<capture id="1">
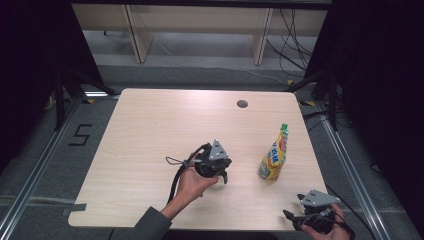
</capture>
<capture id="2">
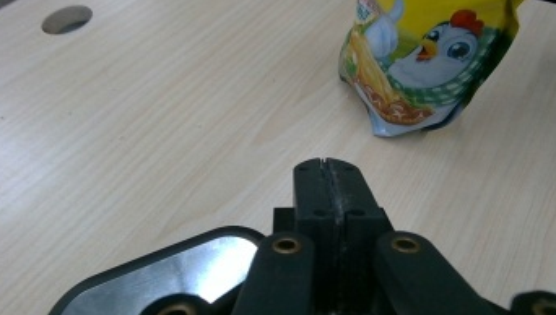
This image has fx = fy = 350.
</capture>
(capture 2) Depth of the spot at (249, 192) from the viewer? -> 0.22 m
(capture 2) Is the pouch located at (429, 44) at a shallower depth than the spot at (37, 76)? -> yes
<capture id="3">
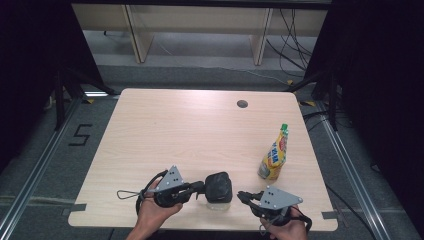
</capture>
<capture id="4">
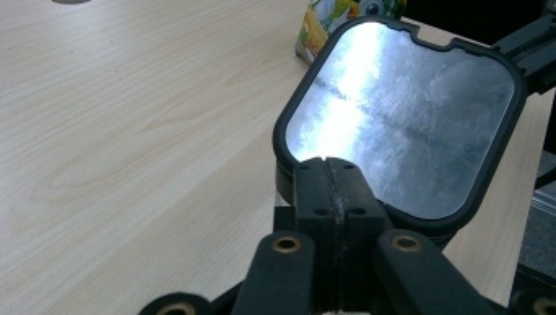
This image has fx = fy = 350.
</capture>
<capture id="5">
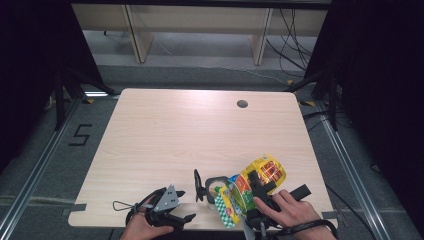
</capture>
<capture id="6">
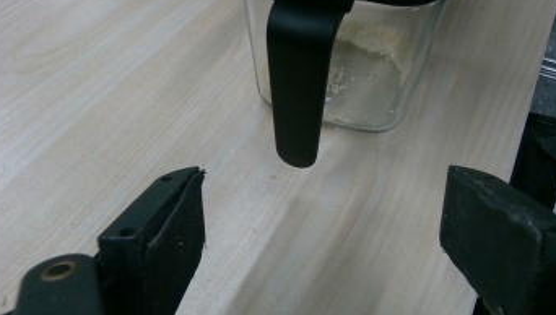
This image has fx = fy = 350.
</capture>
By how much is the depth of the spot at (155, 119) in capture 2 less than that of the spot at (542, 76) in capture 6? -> 0.55 m
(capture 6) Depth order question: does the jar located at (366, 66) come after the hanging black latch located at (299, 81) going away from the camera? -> yes
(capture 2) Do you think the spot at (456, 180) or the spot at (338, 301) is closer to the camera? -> the spot at (338, 301)
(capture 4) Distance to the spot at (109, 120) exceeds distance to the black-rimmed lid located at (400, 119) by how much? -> 0.14 m
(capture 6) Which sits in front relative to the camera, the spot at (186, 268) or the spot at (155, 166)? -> the spot at (186, 268)
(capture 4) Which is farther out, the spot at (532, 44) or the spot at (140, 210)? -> the spot at (140, 210)
